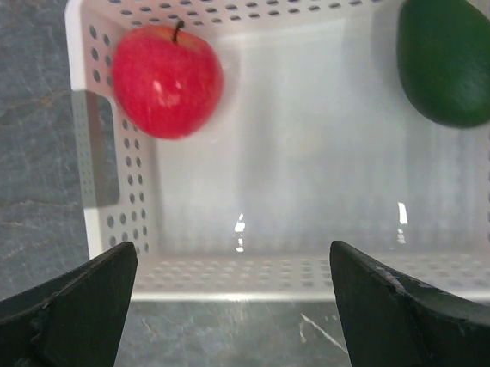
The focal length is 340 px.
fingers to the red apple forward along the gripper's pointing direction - 122 millimeters.
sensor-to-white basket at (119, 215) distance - 253 millimeters.
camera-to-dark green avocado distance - 205 millimeters.
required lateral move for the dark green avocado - Right.
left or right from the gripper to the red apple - Left.
